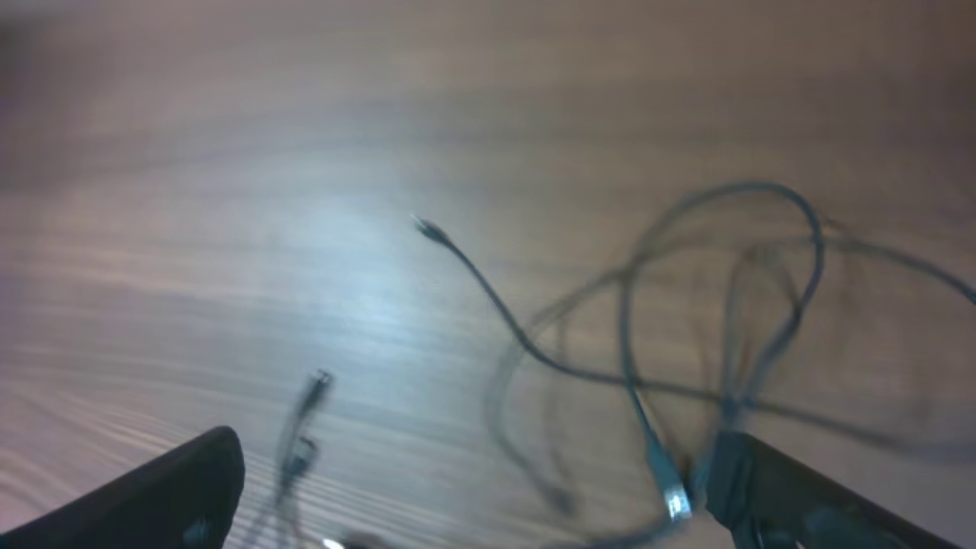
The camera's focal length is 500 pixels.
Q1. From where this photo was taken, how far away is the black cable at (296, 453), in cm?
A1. About 40.3 cm.

